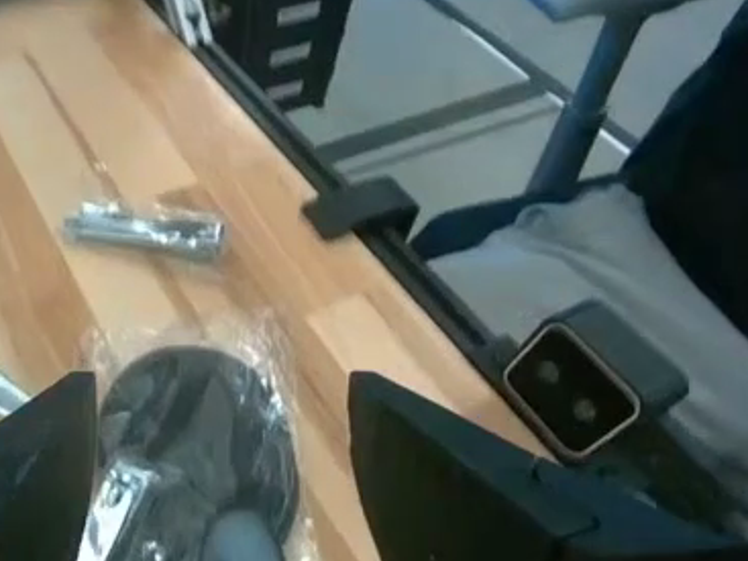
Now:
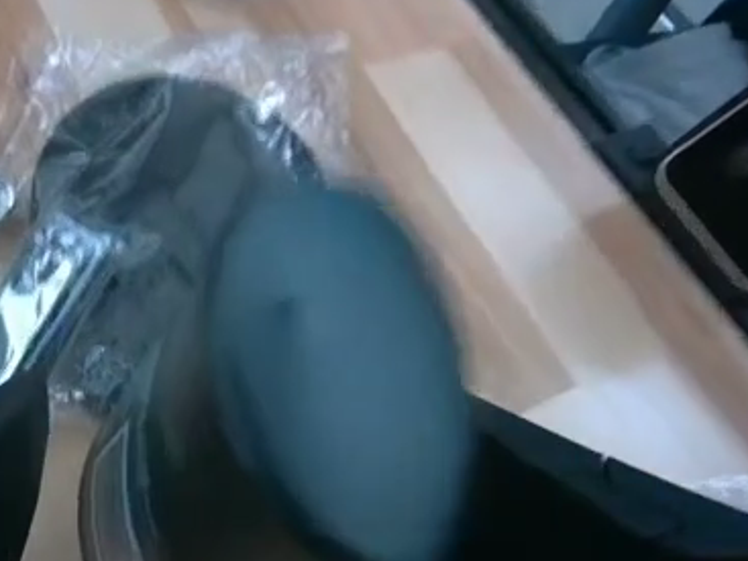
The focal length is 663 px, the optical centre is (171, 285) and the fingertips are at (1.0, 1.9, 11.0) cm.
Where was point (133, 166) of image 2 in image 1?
[159, 420]
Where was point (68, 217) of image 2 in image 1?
[124, 462]
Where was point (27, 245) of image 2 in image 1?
[103, 479]
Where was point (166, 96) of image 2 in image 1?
[176, 366]
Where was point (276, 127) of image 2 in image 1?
[248, 379]
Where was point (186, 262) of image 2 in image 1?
[197, 481]
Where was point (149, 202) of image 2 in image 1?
[172, 446]
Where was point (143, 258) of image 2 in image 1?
[172, 482]
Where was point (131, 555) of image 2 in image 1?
out of view
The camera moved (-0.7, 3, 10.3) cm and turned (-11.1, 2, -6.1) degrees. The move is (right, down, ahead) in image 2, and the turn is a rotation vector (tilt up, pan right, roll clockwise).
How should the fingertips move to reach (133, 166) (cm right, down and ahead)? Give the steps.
Match in image 1: (159, 420)
Lens distortion: small
Corrected for the turn = (159, 420) rotated by (11.1, -2, 6.1) degrees = (129, 287)
Shift in y = 287 − 166 = 121 px
Pixels from centre = 287 − 285 = 2 px
Depth = (focal length × move down − pixels from centre × move ahead) / shift = (663 × 3 − 2 × 10.3) / 121 = (1989 − 20.6) / 121 = 1968.4 / 121 = 16.3 cm
Right of the camera = (x − centre x) × depth / focal length = (133 − 171) × 16.3 / 663 = -0.9 cm
Down from the camera = (y − centre y) × depth / focal length = (166 − 285) × 16.3 / 663 = -2.9 cm
From the fingertips = (right, down, depth) − fingertips = (-0.9, -2.9, 16.3) − (1.0, 1.9, 11.0) = (-1.9, -4.8, 5.3) cm
Between the fingers? no
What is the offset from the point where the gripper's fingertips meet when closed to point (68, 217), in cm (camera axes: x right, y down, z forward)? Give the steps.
Match in image 1: (124, 462)
Lens distortion: small
Corrected for the turn = (124, 462) rotated by (11.1, -2, 6.1) degrees = (91, 323)
Shift in y = 323 − 217 = 106 px
Pixels from centre = 323 − 285 = 38 px
Depth = (focal length × move down − pixels from centre × move ahead) / shift = (663 × 3 − 38 × 10.3) / 106 = (1989 − 391.4) / 106 = 1597.6 / 106 = 15.1 cm
Right of the camera = (x − centre x) × depth / focal length = (68 − 171) × 15.1 / 663 = -2.3 cm
Down from the camera = (y − centre y) × depth / focal length = (217 − 285) × 15.1 / 663 = -1.5 cm
From the fingertips = (right, down, depth) − fingertips = (-2.3, -1.5, 15.1) − (1.0, 1.9, 11.0) = (-3.3, -3.4, 4.1) cm
Between the fingers? no
